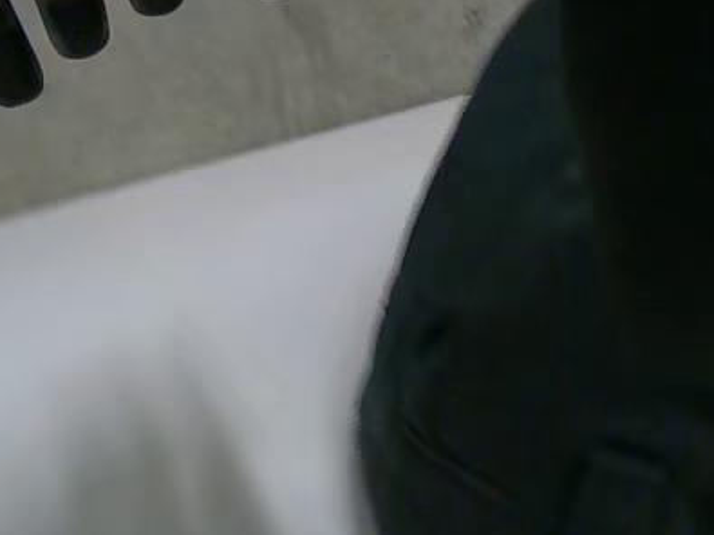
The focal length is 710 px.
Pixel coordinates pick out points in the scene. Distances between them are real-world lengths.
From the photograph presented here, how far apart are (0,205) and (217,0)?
0.843ft

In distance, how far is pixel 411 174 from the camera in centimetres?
53.0

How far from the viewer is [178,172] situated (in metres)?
0.64

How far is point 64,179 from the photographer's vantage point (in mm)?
595

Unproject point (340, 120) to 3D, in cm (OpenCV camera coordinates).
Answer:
(-1.7, -14.3, 69.1)

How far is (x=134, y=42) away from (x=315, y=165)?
0.19 metres

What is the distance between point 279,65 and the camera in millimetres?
650

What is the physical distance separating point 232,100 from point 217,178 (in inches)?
4.56

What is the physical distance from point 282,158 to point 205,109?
0.320 ft

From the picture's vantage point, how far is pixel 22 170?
1.897ft

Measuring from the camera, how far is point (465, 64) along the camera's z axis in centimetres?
73.5

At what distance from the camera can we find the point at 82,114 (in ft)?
1.92

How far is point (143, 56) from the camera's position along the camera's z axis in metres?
0.59

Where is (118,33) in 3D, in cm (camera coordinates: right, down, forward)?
(-20.0, -19.7, 57.7)

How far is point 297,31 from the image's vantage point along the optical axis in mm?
648

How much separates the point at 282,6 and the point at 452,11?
179mm

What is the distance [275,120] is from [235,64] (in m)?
0.06

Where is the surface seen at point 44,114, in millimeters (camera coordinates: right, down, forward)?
(-262, -128, 572)
